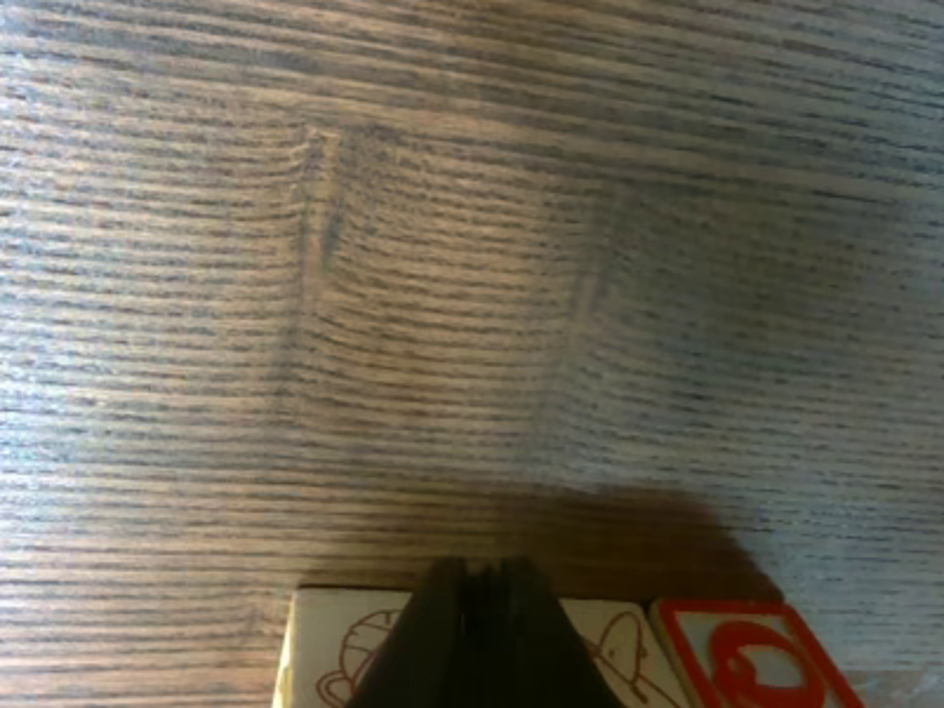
Prompt: Is the fingertip distance to the red-marked cube at (761, 676) shorter than 4 centimetres? True or false?
Response: False.

Prompt: how far is the hand from the brown drawing at (344, 650) at the finger tips
[centimeters]
Response: 2.8 centimetres.

